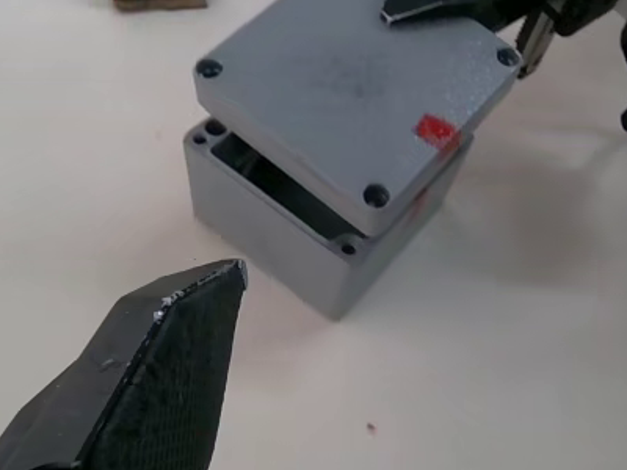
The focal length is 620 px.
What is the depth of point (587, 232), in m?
0.262
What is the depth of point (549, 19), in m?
0.232
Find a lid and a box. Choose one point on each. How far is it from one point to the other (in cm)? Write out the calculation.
Lid: pixel (348, 86), depth ≈ 17.8 cm
Box: pixel (308, 232), depth ≈ 18.1 cm
Offset in the image plane ≈ 4.4 cm
Depth offset = 18.1 − 17.8 = 0.3 cm
Straight-line distance = √(offset in the image plane² + depth offset²) = √(4.4² + 0.3²) = 4.4 cm
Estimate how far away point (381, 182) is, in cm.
16.5
